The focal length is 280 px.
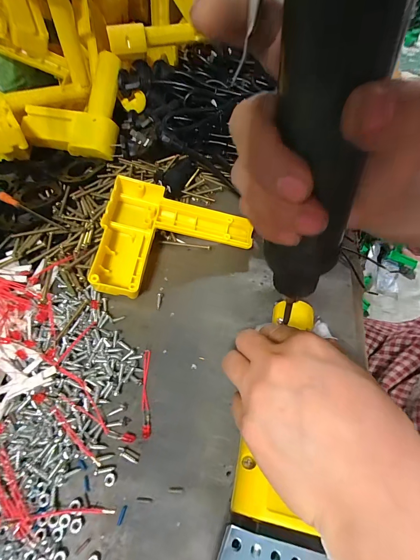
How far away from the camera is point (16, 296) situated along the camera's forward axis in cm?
25.6

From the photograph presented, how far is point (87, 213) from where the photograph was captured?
0.31 meters

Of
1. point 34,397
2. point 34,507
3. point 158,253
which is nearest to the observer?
point 34,507

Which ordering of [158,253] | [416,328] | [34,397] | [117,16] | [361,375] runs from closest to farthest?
[361,375] < [34,397] < [158,253] < [416,328] < [117,16]

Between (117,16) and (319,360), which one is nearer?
(319,360)

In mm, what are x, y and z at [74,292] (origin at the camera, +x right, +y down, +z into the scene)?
(-127, 11, 264)

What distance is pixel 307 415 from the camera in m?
0.13

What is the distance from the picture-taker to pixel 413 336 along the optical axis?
319mm

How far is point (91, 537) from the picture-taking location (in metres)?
0.17

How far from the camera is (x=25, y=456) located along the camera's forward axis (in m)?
0.19

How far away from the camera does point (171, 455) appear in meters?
0.20

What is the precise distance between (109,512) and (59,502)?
0.03 metres

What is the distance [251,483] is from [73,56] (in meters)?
0.51

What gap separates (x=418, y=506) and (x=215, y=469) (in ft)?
0.40

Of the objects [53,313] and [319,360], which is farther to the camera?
[53,313]

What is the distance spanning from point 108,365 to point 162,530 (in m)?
0.11

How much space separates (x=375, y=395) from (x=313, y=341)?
1.44 inches

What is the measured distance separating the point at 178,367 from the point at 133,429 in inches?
2.12

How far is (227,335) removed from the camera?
0.24 metres

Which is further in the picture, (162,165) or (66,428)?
(162,165)

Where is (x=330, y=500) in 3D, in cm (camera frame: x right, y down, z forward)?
(5.1, 9.3, 11.9)

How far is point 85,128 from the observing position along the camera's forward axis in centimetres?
35.1

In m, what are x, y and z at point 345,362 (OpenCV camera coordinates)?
(0.070, 0.043, 0.147)
